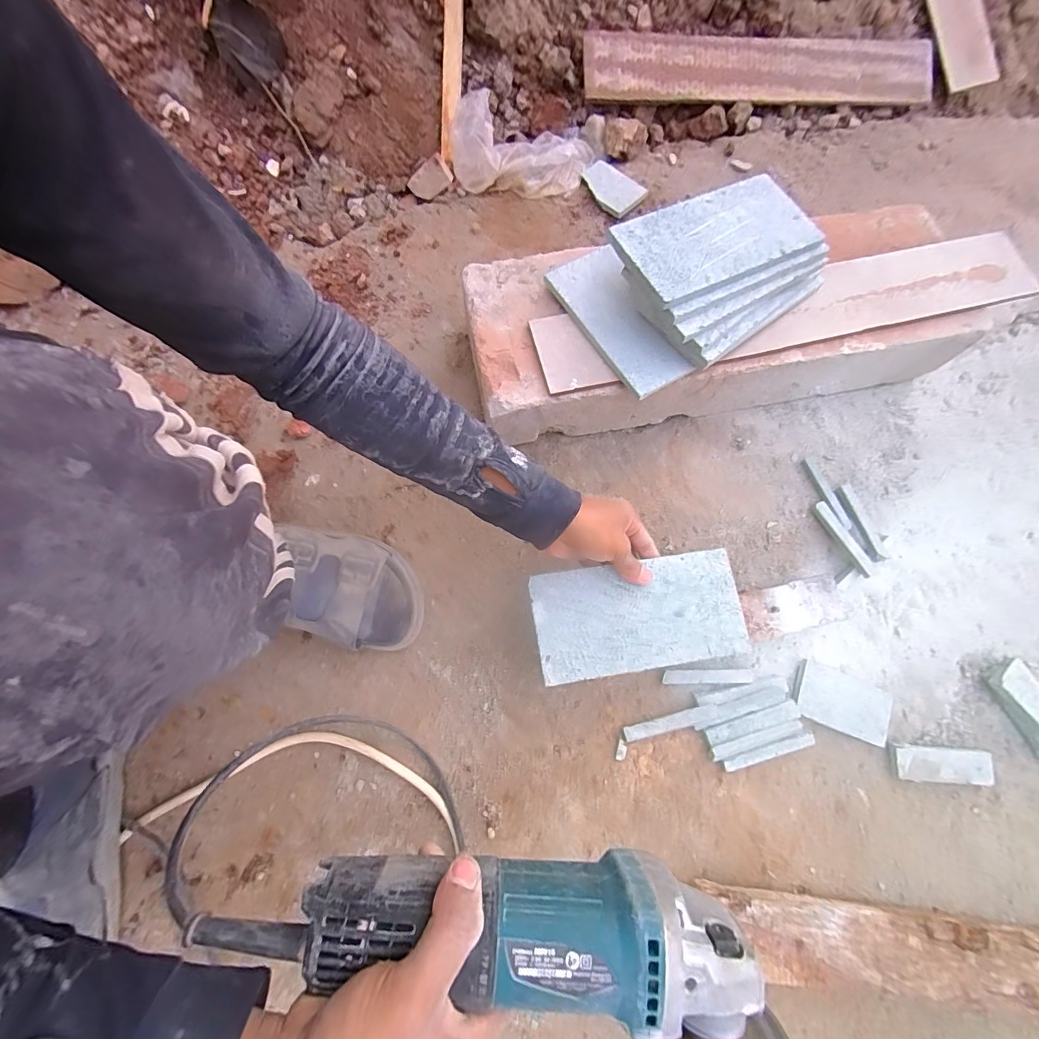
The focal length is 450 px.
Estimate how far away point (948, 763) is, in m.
0.465
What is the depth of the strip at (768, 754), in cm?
46.3
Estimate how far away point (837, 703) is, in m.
0.476
